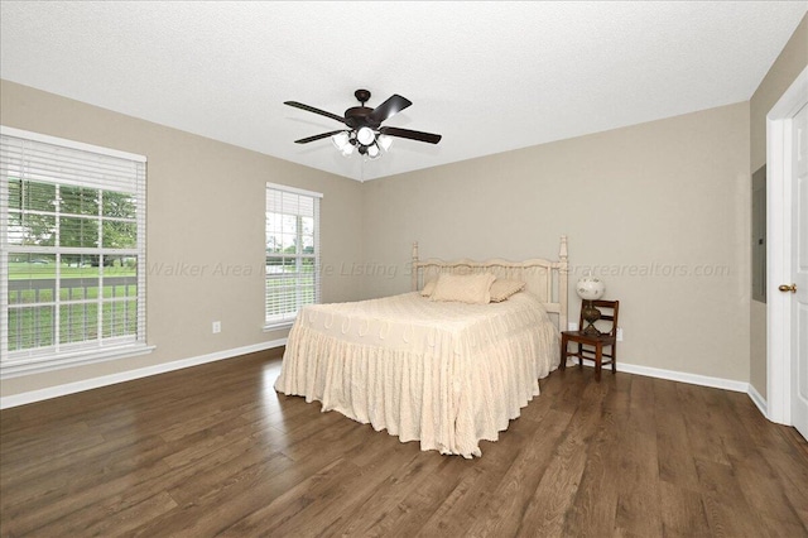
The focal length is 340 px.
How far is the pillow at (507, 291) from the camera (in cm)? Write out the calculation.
Edges: (490, 288), (524, 288)
Actual size ~ 36.3 cm
Size in the image = 524 - 490 = 34 px
Depth = focal length * actual size / size in the image = 340 * 36.3 / 34 = 363.0 cm
